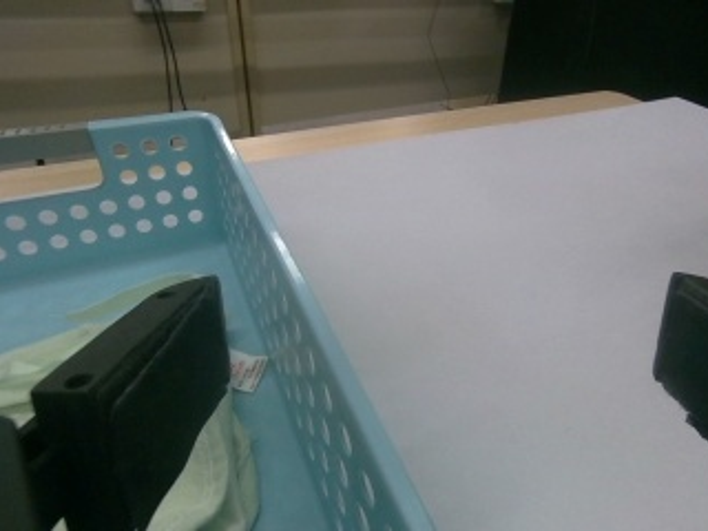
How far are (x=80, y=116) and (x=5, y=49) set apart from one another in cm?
19.6

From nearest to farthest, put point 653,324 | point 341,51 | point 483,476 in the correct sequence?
point 483,476
point 653,324
point 341,51

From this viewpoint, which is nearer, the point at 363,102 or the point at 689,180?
the point at 689,180

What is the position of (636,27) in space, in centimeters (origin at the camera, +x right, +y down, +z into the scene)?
(72.2, -60.9, 116.3)

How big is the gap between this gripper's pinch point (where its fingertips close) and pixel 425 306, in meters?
0.170

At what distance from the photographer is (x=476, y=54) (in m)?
1.751

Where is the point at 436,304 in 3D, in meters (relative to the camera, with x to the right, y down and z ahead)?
(0.050, 0.023, 0.281)

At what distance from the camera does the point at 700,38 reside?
985 mm

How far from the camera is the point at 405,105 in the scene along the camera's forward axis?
5.716 feet

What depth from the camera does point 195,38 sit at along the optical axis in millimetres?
1325

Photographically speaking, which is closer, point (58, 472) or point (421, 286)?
point (58, 472)

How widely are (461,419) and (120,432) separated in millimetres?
180

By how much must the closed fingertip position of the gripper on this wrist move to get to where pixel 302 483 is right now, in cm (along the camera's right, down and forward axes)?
(-3.9, 7.8, 7.8)

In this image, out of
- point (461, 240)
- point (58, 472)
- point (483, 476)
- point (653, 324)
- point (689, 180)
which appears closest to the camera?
point (58, 472)

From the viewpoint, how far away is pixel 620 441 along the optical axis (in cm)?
20.9

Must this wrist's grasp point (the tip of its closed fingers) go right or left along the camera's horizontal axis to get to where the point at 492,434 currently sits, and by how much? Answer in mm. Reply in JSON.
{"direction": "right", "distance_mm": 43}

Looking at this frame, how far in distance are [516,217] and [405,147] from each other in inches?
5.70

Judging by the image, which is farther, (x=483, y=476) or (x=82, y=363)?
(x=483, y=476)

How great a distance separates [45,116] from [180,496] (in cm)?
139.0

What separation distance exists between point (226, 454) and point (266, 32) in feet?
4.764

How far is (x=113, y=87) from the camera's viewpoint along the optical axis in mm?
1297

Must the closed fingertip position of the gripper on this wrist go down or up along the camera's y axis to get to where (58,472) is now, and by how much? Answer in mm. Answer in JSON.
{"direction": "down", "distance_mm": 18}

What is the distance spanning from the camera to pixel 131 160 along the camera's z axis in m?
0.275

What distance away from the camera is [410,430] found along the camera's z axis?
214 millimetres

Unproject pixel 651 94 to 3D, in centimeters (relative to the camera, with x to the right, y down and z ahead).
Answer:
(74.2, -42.8, 113.1)

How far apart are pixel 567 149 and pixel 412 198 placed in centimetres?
20.0

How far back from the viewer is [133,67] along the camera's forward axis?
1.292 m
